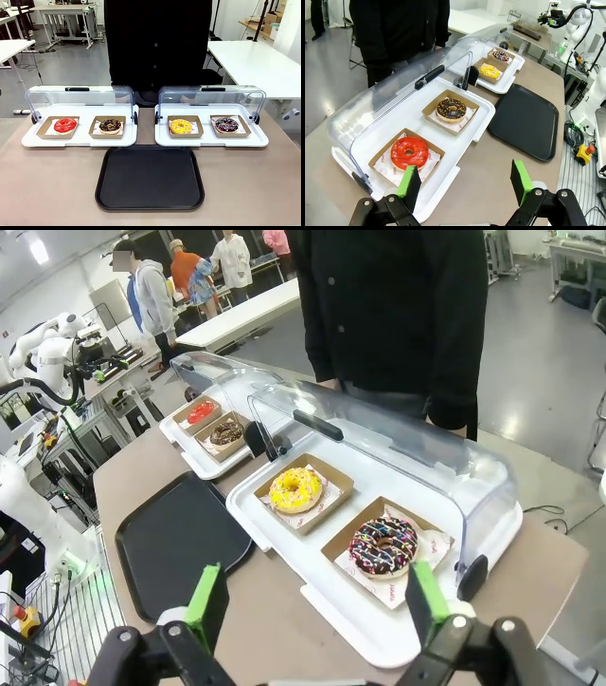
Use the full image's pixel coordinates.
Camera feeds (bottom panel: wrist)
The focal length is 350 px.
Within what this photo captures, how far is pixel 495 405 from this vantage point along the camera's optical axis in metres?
1.670

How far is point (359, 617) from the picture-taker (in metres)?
0.397

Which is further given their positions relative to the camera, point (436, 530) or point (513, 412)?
point (513, 412)

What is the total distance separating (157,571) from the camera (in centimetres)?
63.3

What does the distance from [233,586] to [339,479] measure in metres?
0.245

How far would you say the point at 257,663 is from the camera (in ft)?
1.343

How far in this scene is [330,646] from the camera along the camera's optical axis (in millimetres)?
390

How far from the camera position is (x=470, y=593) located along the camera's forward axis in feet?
1.168

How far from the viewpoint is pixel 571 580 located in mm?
327

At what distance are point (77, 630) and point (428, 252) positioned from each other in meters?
1.177

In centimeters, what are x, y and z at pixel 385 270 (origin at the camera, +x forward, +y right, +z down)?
(44.6, 13.1, -29.3)

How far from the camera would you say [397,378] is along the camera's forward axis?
0.576m

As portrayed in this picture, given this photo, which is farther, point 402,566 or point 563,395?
point 563,395

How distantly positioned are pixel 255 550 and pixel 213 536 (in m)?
0.118

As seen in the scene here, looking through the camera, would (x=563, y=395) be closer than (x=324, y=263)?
No

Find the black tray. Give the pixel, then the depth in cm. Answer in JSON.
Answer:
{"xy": [180, 538], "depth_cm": 68.3}

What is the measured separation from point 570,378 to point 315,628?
2.035 m

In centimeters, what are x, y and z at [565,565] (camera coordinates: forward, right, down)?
(34.4, 35.3, 12.7)
